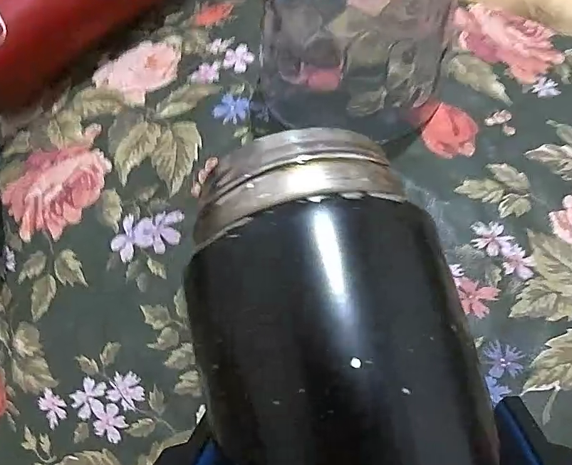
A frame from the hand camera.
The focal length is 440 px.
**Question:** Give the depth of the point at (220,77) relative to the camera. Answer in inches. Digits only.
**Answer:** 7.3

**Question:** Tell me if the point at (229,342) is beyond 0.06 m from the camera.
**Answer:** yes

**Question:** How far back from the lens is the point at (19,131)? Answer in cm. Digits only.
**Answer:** 19.2

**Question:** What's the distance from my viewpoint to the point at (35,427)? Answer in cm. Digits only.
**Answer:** 12.9

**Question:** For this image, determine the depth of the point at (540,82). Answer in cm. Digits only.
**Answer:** 17.1

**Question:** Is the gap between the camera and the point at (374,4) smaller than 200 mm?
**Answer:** yes

